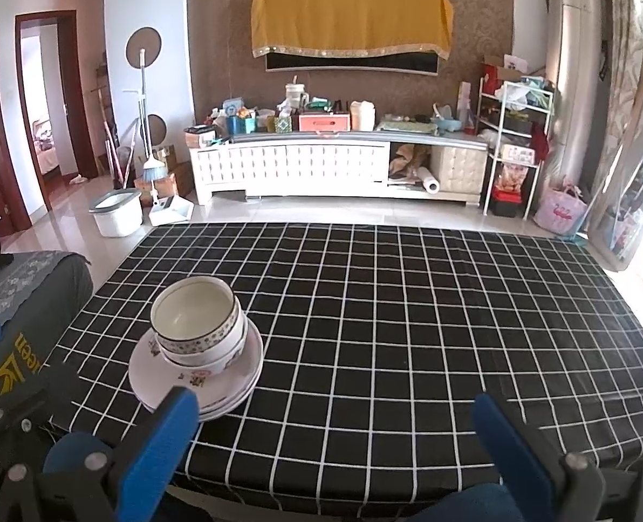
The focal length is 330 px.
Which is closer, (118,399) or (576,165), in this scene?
(118,399)

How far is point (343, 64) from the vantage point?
1749 mm

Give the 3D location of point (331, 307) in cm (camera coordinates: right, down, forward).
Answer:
(1.6, 7.4, 52.3)

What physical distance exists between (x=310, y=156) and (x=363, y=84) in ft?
1.994

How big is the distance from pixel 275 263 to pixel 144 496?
1.873 ft

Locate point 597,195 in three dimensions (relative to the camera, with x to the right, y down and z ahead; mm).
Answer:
(1752, -481, 1533)

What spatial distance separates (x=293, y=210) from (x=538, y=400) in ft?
5.408

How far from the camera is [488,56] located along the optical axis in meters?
1.617

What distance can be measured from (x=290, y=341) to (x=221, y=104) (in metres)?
2.043

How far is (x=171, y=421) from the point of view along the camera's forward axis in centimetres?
8.5

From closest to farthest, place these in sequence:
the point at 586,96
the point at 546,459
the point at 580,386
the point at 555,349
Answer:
the point at 546,459
the point at 580,386
the point at 555,349
the point at 586,96

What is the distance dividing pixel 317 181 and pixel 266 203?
33.4 centimetres

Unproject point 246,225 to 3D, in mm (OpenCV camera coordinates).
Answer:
(-179, -86, 771)

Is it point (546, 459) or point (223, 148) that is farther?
point (223, 148)

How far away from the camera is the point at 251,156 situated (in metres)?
1.821

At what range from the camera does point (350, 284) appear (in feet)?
1.870

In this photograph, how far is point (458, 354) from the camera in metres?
0.429

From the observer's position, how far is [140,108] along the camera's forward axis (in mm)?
1507

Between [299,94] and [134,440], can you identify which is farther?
[299,94]

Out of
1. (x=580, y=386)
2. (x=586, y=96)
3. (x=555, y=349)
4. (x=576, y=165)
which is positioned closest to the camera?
(x=580, y=386)

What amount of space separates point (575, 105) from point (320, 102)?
4.998ft

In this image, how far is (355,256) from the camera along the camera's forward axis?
2.109ft

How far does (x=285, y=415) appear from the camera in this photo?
14.20 inches
